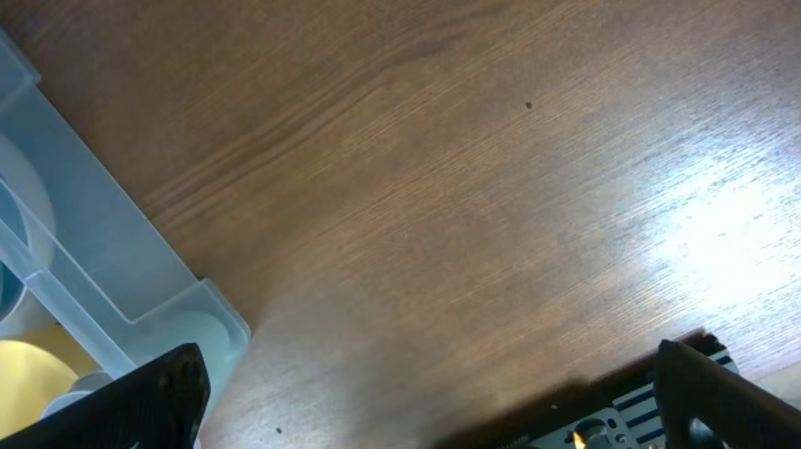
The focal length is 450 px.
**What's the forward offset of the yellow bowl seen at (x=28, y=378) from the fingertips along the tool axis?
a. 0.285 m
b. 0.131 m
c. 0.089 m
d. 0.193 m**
d. 0.193 m

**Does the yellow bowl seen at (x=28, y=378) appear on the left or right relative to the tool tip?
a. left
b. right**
a. left

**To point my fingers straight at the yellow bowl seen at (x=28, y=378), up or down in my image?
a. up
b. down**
b. down

